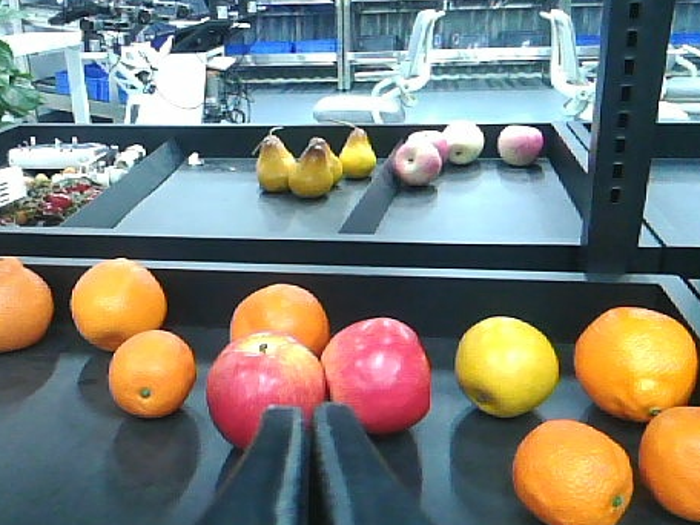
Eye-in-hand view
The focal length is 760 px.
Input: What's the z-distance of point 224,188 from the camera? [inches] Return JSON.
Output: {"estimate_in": 53.3}
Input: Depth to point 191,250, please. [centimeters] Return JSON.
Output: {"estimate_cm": 90.1}
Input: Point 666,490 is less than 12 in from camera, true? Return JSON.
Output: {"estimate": false}
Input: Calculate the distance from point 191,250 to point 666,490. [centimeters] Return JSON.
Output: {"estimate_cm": 57.8}
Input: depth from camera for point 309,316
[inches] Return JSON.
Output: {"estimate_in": 26.7}
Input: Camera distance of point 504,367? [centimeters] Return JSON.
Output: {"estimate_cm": 61.4}
